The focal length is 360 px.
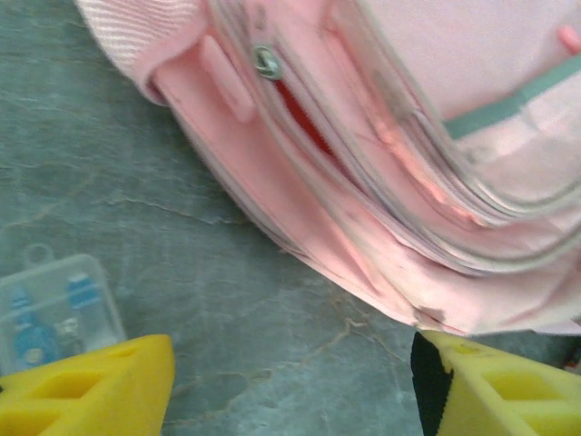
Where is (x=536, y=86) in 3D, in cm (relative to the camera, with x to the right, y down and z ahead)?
(13.9, -7.3, 19.6)

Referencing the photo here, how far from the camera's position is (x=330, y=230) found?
163 millimetres

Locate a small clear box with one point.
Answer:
(54,309)

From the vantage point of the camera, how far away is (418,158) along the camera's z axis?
0.15 m

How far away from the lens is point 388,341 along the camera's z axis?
21.6cm

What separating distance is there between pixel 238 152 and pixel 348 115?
5.1cm

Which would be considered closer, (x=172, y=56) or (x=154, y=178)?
(x=172, y=56)

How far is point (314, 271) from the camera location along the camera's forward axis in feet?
0.68

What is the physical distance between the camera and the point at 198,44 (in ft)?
0.50

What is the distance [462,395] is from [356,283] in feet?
0.34

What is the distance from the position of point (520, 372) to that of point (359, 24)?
139mm

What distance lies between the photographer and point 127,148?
18.2 centimetres

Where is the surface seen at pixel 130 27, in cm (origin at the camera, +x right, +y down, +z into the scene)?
(-6.7, -8.2, 15.1)

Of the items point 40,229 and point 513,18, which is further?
point 513,18

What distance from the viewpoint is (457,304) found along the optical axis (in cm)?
15.8

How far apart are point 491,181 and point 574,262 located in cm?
8.8

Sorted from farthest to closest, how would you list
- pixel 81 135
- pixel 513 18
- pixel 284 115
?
pixel 513 18 > pixel 81 135 > pixel 284 115

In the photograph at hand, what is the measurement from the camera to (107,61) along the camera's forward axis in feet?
0.62
